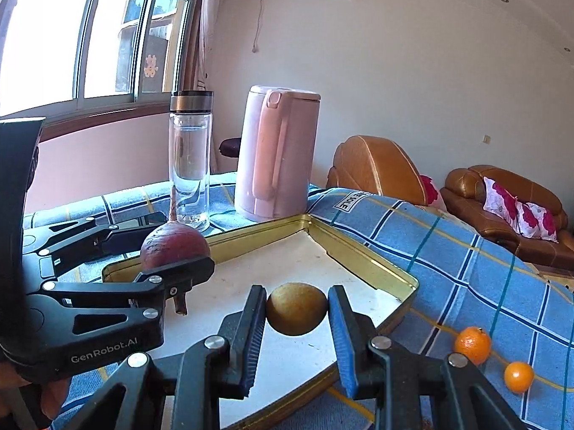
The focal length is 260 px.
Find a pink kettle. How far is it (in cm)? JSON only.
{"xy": [281, 117], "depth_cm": 32.0}
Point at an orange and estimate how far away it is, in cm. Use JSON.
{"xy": [473, 342], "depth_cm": 20.4}
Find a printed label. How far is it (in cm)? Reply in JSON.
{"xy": [349, 201], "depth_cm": 46.0}
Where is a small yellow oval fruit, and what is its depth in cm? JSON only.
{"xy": [295, 307], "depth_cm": 10.7}
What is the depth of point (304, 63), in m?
2.065
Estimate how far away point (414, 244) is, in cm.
36.4
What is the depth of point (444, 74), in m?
1.921
